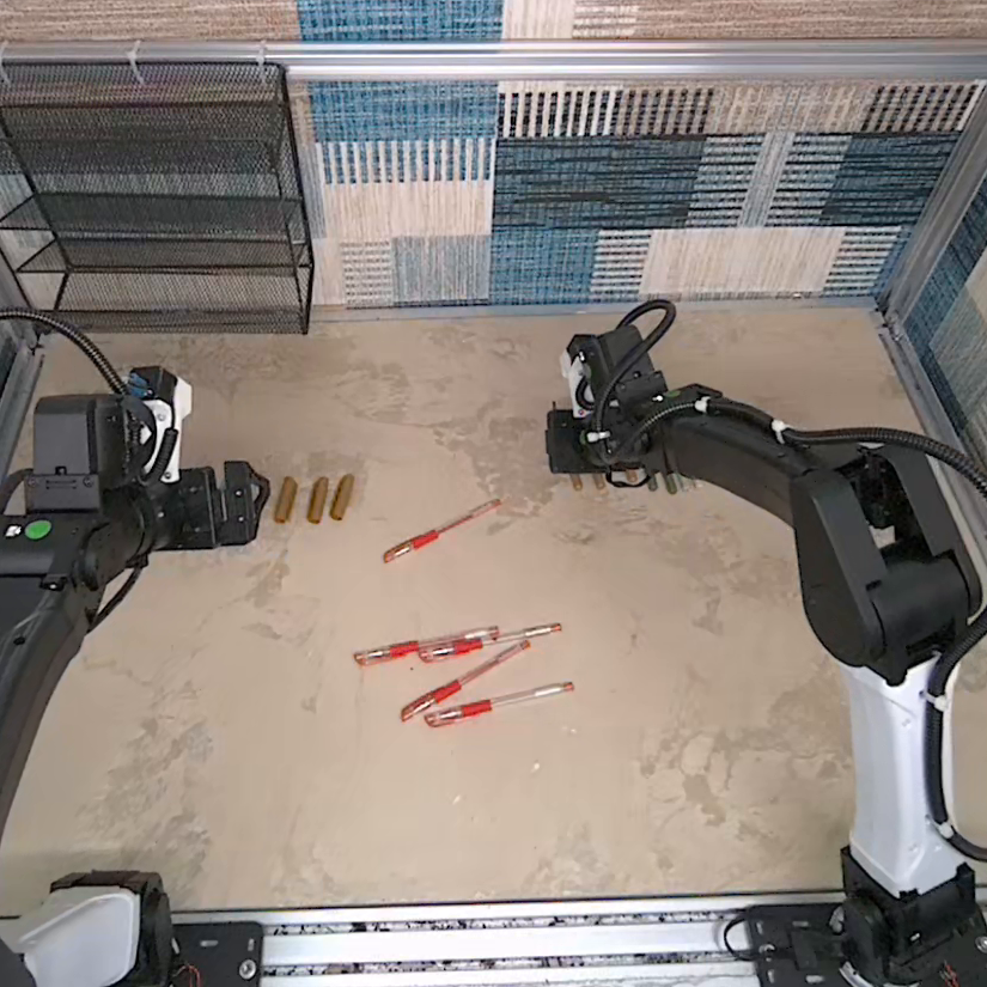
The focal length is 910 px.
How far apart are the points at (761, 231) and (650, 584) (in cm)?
50.7
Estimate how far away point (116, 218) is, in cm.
114.0
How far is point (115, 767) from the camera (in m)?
0.859
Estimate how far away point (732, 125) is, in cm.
106.1
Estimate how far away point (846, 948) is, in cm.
73.2
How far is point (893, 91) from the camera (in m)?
1.024
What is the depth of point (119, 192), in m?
1.111
